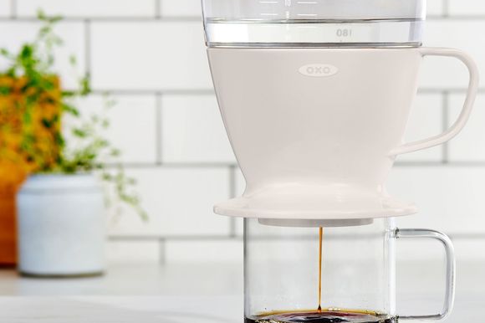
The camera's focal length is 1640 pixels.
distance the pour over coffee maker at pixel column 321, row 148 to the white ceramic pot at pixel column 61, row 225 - 60.4 cm
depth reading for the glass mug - 89.8 cm
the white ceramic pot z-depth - 142.9 cm
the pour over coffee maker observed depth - 87.2 cm
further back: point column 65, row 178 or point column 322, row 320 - point column 65, row 178
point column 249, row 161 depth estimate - 88.4 cm
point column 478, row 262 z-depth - 154.7 cm
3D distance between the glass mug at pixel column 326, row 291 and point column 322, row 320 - 1.9 cm
